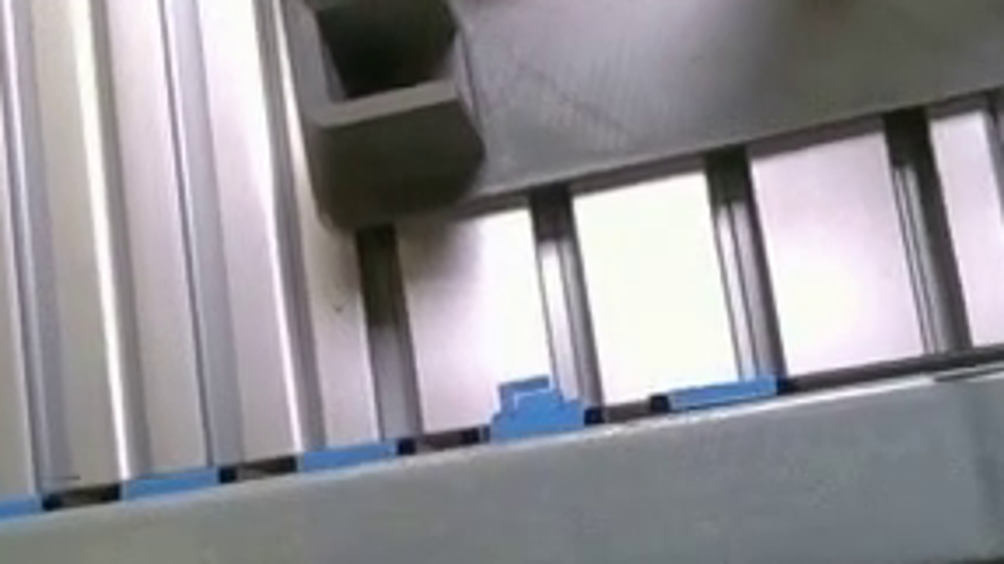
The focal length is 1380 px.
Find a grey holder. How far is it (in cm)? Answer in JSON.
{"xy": [383, 92], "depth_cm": 26.8}
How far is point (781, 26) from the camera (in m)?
0.300
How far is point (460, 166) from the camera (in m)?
0.298
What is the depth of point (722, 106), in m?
0.300
